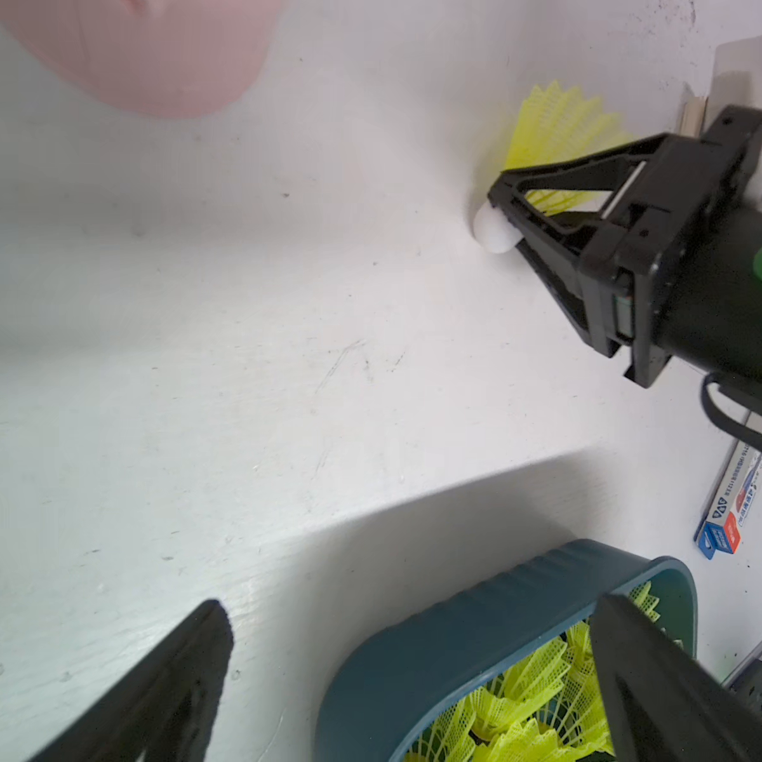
Prompt: What horizontal-and-vertical displacement aligns the gripper with the yellow-green shuttlecock at (444, 734)?
Response: 1.2 cm right, 14.5 cm down

Prompt: Given the gripper's current pointing direction, how far ahead of the fingertips is the yellow-green shuttlecock at (444, 734)?
Response: 4.6 cm

